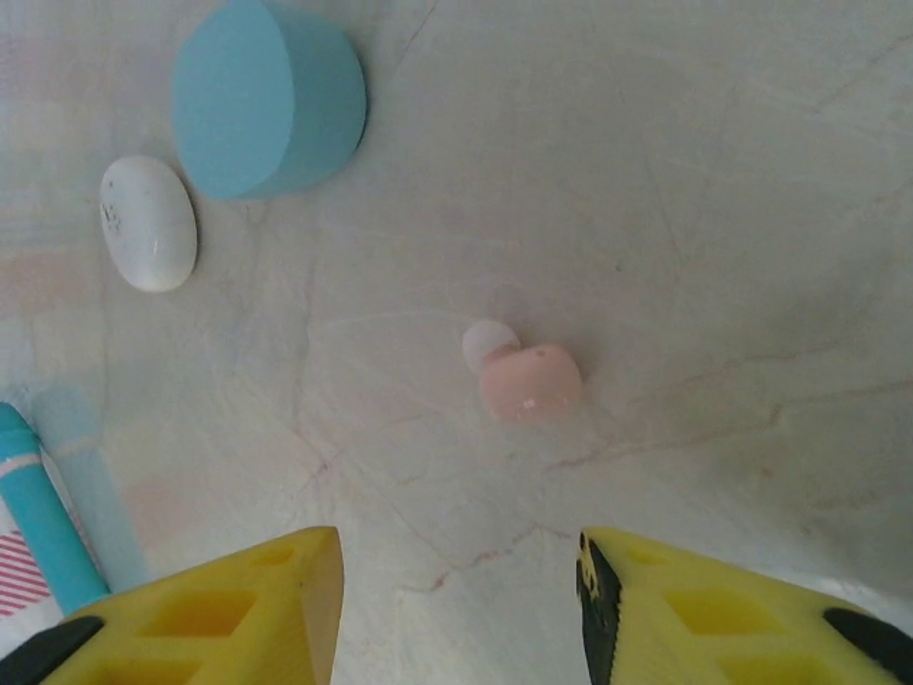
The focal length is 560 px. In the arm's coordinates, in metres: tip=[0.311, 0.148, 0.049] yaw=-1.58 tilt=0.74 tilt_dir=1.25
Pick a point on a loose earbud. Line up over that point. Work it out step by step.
Loose earbud: pixel (528, 383)
Going straight down, the gripper lands at: (574, 472)
Offset right in the image ≈ -0.004 m
Offset up in the image ≈ 0.023 m
Image right, in the arm's axes = (cos(yaw), sin(yaw)) = (cos(-1.58), sin(-1.58)) = (-0.009, -1.000)
Image up, in the arm's axes = (-sin(yaw), cos(yaw)) = (1.000, -0.009)
Move = offset right × image right + offset up × image up = -0.004 × (-0.009, -1.000) + 0.023 × (1.000, -0.009) = (0.023, 0.004) m
New position = tip + move = (0.311, 0.148) + (0.023, 0.004) = (0.334, 0.152) m
Length of the move = √(0.023² + 0.004²) = 0.023 m
Already lined up (within 0.02 m)? 0.023 ≥ 0.02, so no
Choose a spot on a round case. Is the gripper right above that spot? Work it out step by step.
Round case: pixel (268, 97)
Going straight down, the gripper lands at: (574, 472)
Offset right in the image ≈ -0.062 m
Offset up in the image ≈ 0.079 m
Image right, in the arm's axes = (cos(yaw), sin(yaw)) = (cos(-1.58), sin(-1.58)) = (-0.009, -1.000)
Image up, in the arm's axes = (-sin(yaw), cos(yaw)) = (1.000, -0.009)
Move = offset right × image right + offset up × image up = -0.062 × (-0.009, -1.000) + 0.079 × (1.000, -0.009) = (0.080, 0.061) m
New position = tip + move = (0.311, 0.148) + (0.080, 0.061) = (0.391, 0.209) m
Length of the move = √(0.080² + 0.061²) = 0.101 m
Lined up (within 0.02 m)? 0.101 ≥ 0.02, so no
